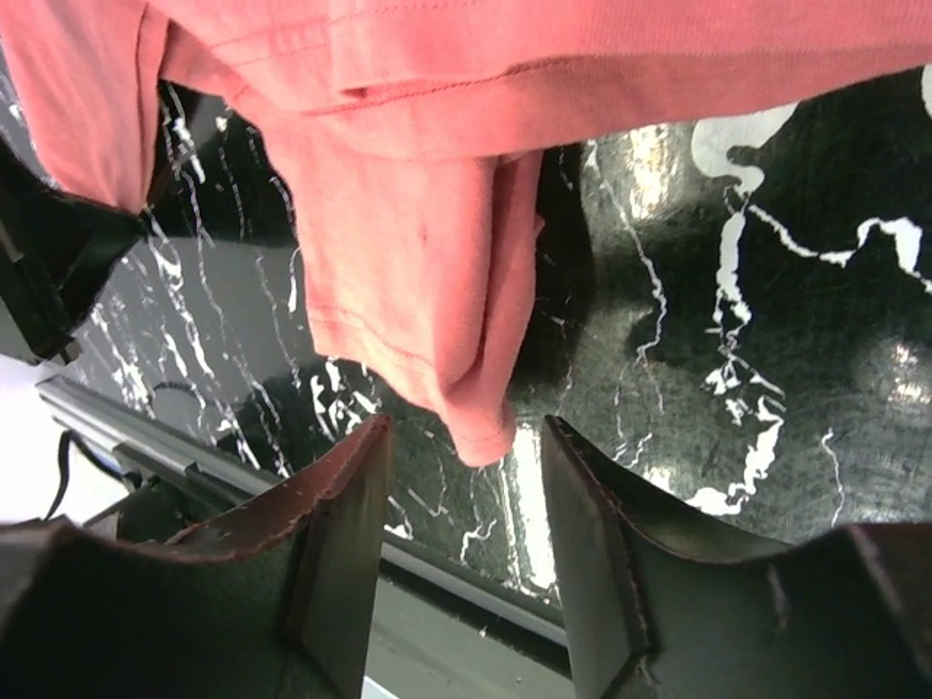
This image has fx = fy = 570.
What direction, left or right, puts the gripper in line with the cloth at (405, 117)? Left for the cloth at (405, 117).
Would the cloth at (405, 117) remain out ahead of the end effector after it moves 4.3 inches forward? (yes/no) no
